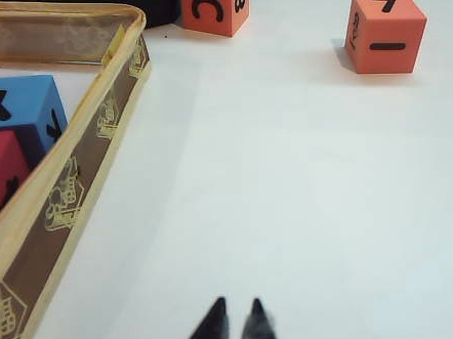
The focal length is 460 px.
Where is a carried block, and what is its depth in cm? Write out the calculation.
Position in the image: (387, 22)
Endpoints: (346, 33), (422, 33)
Span in pixels = 422 - 346 = 76 px
Actual span ≈ 6.6 cm
Depth = focal length × actual span / span in pixels = 460 × 6.6 / 76 = 39.9 cm
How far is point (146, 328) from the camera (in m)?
0.214
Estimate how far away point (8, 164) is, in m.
0.228
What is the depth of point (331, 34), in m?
0.459
